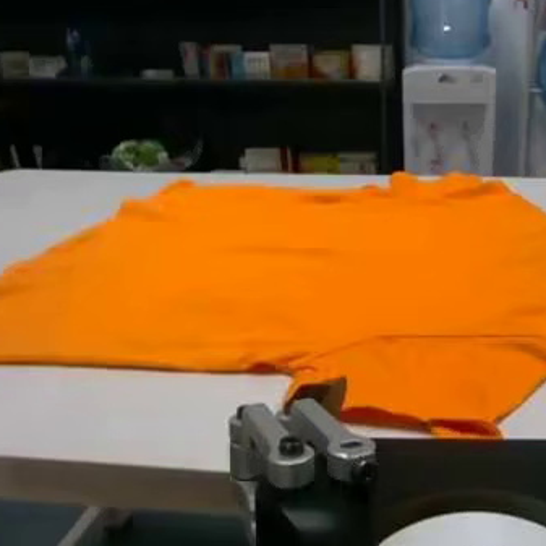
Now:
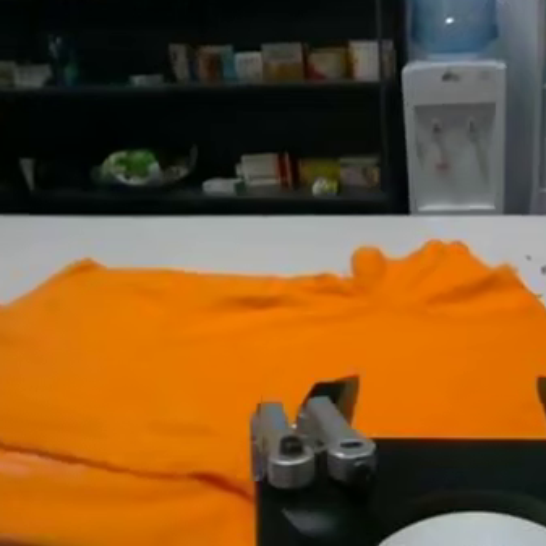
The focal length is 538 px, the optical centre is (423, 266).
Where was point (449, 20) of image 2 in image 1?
[446, 28]
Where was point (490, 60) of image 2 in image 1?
[482, 66]
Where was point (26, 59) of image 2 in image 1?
[40, 50]
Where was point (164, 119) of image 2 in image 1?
[172, 112]
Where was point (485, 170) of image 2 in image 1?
[475, 166]
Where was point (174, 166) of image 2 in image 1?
[179, 157]
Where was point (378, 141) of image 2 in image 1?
[377, 138]
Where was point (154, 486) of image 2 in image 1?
[267, 316]
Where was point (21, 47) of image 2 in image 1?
[36, 39]
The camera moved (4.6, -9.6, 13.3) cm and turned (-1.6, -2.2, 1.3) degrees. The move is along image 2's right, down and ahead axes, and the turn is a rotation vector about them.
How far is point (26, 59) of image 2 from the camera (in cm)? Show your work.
Match in image 1: (40, 50)
Lens distortion: small
With the camera's turn undone = (40, 50) rotated by (1.6, 2.2, -1.3) degrees = (61, 47)
Shift in x = 61 - 26 = 35 px
Pixels from centre = 61 - 423 = -362 px
Depth = (focal length × move right - pixels from centre × move ahead) / shift = (538 × 4.6 - (-362) × 13.3) / 35 = (2474.8 - (-4814.6)) / 35 = 7289.4 / 35 = 208.3 cm
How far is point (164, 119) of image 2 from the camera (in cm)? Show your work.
Match in image 1: (172, 112)
Lens distortion: small
With the camera's turn undone = (172, 112) rotated by (1.6, 2.2, -1.3) degrees = (191, 104)
Shift in x = 191 - 164 = 27 px
Pixels from centre = 191 - 423 = -232 px
Depth = (focal length × move right - pixels from centre × move ahead) / shift = (538 × 4.6 - (-232) × 13.3) / 27 = (2474.8 - (-3085.6)) / 27 = 5560.4 / 27 = 205.9 cm
